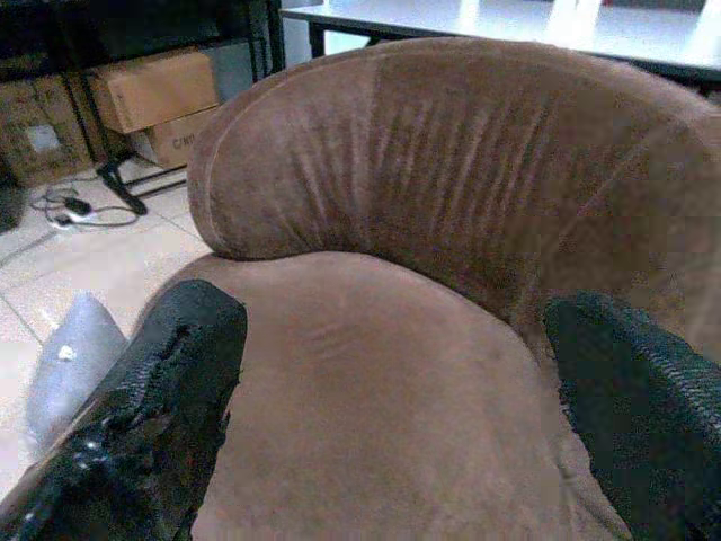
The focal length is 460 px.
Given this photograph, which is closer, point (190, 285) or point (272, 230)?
point (190, 285)

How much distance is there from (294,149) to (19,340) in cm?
92.0

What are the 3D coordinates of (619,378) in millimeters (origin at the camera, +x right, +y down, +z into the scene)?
(45, 20, 79)

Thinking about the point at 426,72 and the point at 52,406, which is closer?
the point at 52,406

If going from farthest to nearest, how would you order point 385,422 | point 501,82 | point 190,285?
point 501,82, point 385,422, point 190,285

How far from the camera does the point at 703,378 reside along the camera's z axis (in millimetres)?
67

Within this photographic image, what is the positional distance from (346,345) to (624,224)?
0.362 metres

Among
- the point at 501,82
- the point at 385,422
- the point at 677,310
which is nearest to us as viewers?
the point at 677,310

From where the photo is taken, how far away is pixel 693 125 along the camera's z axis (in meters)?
0.494

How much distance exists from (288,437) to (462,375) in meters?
0.230

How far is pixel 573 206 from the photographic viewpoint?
56.0 cm

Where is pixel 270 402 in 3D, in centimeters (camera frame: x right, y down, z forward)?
(-10.5, 16.0, 53.1)

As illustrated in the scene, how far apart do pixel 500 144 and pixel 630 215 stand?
20.9 cm

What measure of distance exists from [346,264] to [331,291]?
93 mm

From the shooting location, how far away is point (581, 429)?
0.305 feet

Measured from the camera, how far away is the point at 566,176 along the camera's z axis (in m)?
0.574

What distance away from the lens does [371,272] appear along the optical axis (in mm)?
772

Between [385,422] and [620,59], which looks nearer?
[385,422]

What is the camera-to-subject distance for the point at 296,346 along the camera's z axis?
60.3cm

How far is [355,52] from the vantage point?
77.9 cm

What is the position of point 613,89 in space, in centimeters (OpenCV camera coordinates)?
(31.4, -21.9, 56.2)

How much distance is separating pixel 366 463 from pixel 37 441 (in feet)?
1.376

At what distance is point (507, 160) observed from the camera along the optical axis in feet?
2.067
